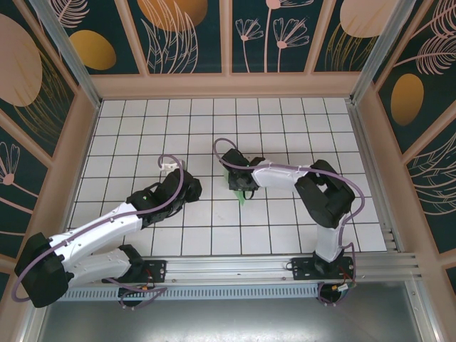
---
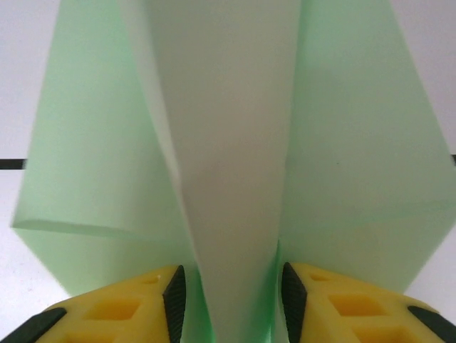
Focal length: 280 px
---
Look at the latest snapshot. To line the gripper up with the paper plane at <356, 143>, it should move 0.042 m right and 0.039 m up.
